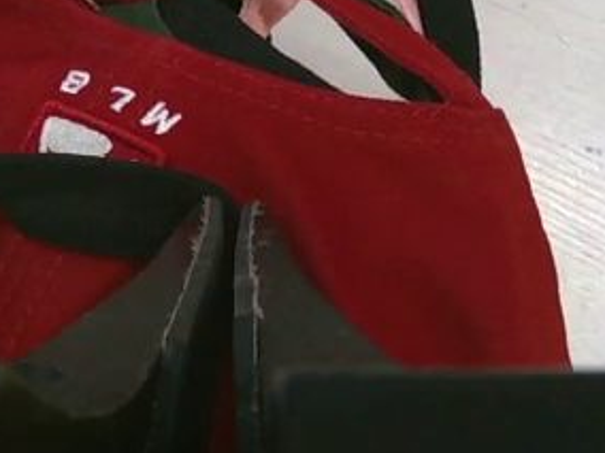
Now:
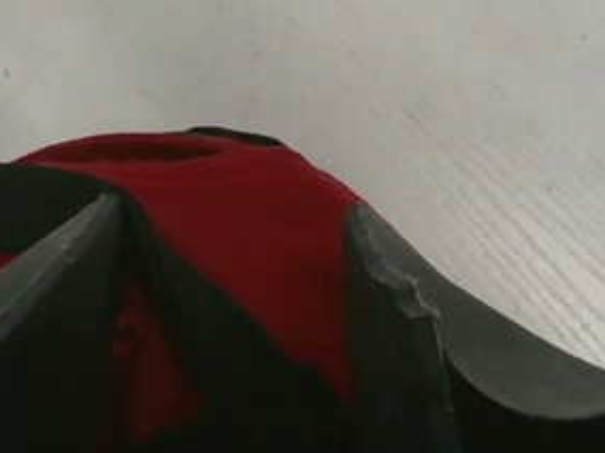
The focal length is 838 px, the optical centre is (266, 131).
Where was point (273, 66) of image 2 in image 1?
out of view
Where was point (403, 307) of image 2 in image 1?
on the gripper
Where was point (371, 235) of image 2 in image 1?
on the gripper
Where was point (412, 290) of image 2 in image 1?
on the gripper
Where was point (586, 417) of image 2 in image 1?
on the gripper
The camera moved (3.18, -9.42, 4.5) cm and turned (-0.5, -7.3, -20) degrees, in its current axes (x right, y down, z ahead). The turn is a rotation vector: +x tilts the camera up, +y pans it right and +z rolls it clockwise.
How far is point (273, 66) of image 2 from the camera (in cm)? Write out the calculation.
Match in image 1: out of view, so can't triangulate
Depth ≈ 37.6 cm
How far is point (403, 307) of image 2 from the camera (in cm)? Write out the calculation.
Match in image 1: it moves with the camera, so can't triangulate
Depth ≈ 9.5 cm
